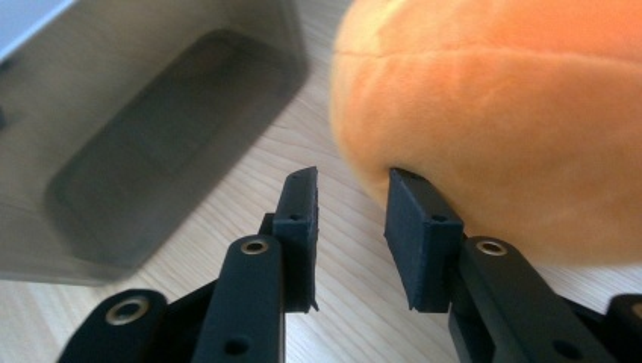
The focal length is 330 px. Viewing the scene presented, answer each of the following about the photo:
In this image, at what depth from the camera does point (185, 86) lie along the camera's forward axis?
0.829 ft

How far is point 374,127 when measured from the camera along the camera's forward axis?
0.328 ft

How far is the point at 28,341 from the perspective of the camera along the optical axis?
0.606 ft

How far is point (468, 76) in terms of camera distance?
0.328 ft

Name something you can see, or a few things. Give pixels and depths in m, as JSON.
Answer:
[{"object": "orange fuzz", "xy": [500, 114], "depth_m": 0.099}]

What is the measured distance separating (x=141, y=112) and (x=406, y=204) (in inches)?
9.29

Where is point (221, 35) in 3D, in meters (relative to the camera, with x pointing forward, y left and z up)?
(0.272, 0.081, 0.122)

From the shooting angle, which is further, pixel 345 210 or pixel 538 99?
pixel 345 210

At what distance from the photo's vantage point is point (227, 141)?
0.713 ft

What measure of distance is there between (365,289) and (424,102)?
3.60 inches

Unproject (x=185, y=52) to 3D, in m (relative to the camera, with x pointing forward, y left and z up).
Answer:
(0.274, 0.112, 0.109)

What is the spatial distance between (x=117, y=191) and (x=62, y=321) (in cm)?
8.2

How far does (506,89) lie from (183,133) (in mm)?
202

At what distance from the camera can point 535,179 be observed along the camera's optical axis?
105mm

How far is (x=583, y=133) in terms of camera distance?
3.67 inches

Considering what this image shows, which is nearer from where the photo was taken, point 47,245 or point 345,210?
point 345,210

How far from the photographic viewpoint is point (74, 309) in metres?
0.187

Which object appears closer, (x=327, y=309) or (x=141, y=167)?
(x=327, y=309)
